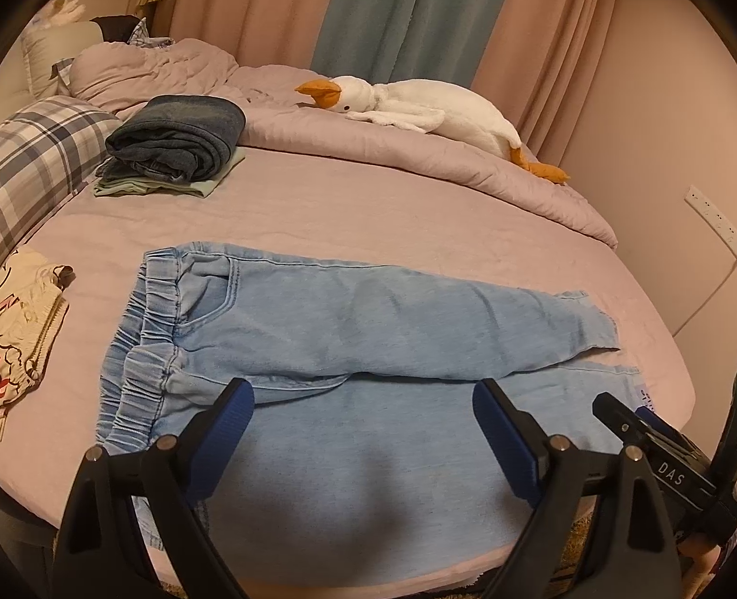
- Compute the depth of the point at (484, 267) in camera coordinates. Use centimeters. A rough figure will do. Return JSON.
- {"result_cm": 41}
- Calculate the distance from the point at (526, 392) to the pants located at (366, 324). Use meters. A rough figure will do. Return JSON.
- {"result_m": 0.18}
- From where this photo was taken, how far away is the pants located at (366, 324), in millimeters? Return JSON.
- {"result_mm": 245}
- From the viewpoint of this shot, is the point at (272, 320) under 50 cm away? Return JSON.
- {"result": true}
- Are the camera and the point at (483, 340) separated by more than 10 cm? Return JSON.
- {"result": true}
